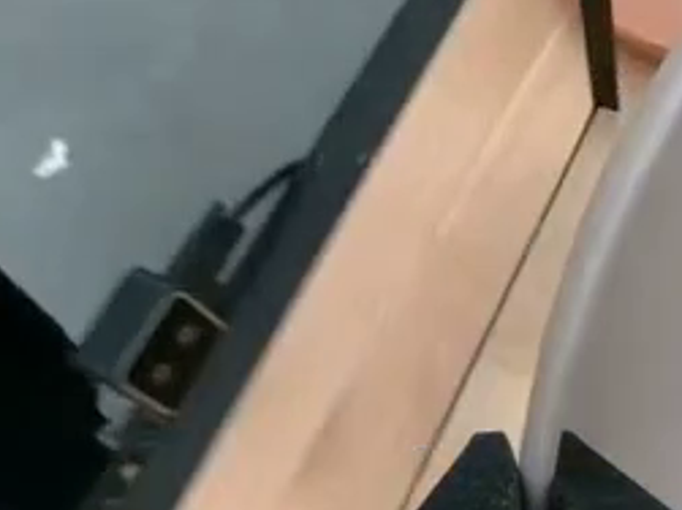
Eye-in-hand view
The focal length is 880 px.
camera proximity the point at x=436, y=345 vs the point at x=544, y=12: the point at x=436, y=345
range to the point at x=677, y=294: 10.5 cm
foreground pick, the point at x=251, y=250 vs the point at x=669, y=294: the point at x=669, y=294
the point at x=240, y=337 depth (from camera): 37.7 cm
straight-line distance the point at x=251, y=250 to the point at x=669, y=294: 30.3 cm
